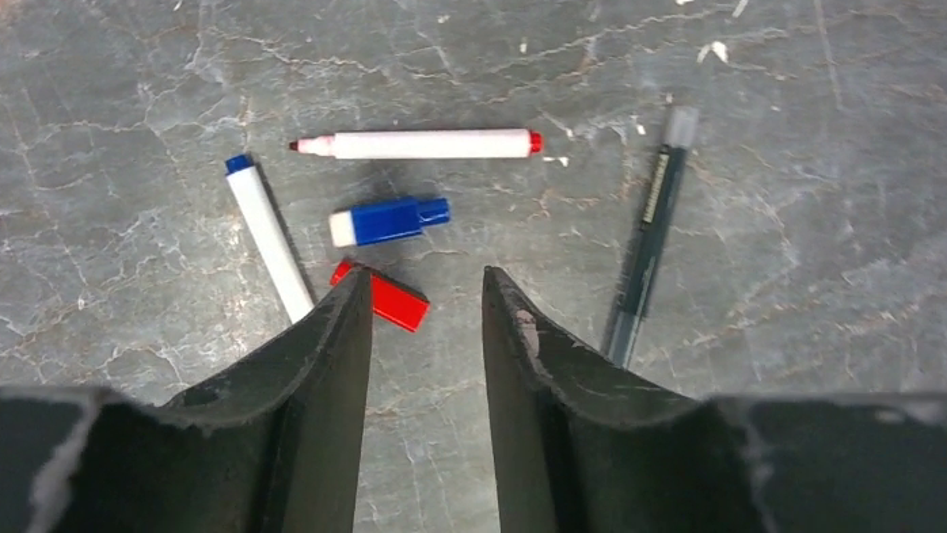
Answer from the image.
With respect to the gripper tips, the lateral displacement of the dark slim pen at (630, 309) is 0.075 m right.
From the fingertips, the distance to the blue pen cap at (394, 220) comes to 0.051 m.
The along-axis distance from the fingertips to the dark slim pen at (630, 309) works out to 0.029 m.
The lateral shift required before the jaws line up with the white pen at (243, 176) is 0.060 m left.
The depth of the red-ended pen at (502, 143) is 0.202 m.
